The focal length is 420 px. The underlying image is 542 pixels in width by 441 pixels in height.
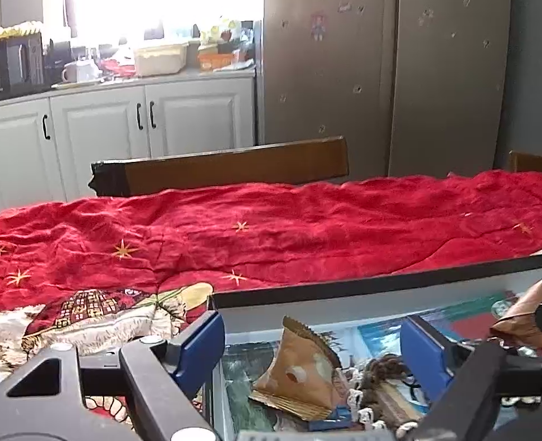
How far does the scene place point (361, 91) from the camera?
132.8 cm

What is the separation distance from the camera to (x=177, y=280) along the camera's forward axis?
0.390 metres

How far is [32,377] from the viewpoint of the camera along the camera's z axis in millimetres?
81

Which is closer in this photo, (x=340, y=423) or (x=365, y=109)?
(x=340, y=423)

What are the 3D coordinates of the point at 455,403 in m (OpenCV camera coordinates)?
(0.034, 0.035, 0.067)

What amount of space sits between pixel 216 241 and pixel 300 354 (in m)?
0.225

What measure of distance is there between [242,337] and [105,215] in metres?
0.266

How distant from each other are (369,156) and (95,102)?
114.9 cm

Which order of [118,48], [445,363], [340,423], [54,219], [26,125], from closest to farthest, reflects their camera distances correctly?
[445,363] < [340,423] < [54,219] < [26,125] < [118,48]

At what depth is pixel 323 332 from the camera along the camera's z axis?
30.6cm

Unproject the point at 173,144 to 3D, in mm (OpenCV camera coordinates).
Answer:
(-416, -317, 1710)

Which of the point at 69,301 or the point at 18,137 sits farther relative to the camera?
the point at 18,137

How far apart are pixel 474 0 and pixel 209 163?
1.166 m

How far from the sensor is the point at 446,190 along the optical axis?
54.5 cm

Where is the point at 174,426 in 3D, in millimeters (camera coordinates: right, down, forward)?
(-18, 36, 66)

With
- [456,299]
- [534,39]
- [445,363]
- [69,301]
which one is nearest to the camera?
[445,363]

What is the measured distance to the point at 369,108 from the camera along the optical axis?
53.31 inches

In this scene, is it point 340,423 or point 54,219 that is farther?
point 54,219

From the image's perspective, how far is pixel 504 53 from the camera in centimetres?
129.0

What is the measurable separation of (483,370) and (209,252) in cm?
36.5

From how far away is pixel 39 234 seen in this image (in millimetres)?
455

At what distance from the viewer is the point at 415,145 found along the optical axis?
1418 mm

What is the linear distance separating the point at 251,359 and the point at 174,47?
166.5cm
